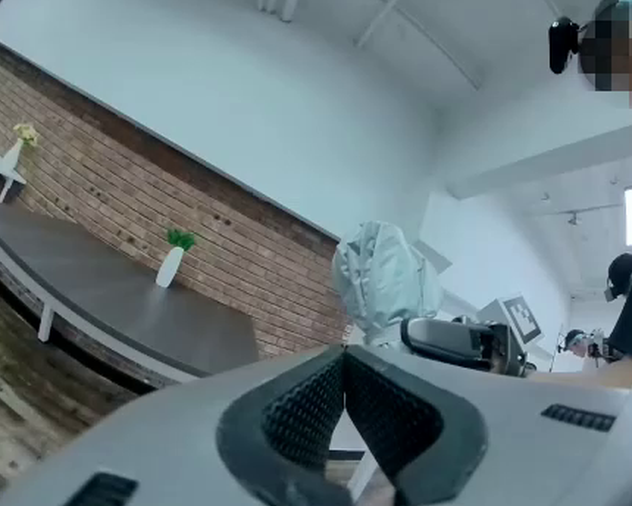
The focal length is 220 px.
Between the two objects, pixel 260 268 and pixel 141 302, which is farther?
pixel 260 268

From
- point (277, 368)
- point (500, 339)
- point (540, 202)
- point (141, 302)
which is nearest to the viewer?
point (277, 368)

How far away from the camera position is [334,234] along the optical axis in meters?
1.390

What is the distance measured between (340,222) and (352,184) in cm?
28.9

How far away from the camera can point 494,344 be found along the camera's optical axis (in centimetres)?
17.1

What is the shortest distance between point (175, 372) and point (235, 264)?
0.880m

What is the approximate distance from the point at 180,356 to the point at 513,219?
3436 millimetres

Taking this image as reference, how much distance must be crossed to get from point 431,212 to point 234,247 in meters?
1.317

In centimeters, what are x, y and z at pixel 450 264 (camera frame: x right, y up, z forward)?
(97.9, -9.2, 144.4)

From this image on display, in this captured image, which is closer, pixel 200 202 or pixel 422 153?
pixel 200 202

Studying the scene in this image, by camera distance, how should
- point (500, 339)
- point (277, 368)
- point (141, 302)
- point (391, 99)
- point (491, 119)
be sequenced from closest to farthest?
point (277, 368), point (500, 339), point (141, 302), point (491, 119), point (391, 99)

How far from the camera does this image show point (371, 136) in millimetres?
1519

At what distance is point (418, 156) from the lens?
1674mm

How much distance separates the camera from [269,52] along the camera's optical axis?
1272 millimetres

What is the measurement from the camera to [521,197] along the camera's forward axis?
2087mm

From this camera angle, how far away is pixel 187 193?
1238mm

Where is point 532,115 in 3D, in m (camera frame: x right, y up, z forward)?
(1.369, 0.877, 0.864)

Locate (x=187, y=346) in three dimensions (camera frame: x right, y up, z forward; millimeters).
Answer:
(-385, -278, 603)

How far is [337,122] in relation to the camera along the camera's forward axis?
1.428 m

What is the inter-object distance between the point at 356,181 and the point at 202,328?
4.084 ft

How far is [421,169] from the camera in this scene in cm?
167.8

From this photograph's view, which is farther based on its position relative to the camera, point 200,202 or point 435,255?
point 435,255

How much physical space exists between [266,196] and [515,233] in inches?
118.26
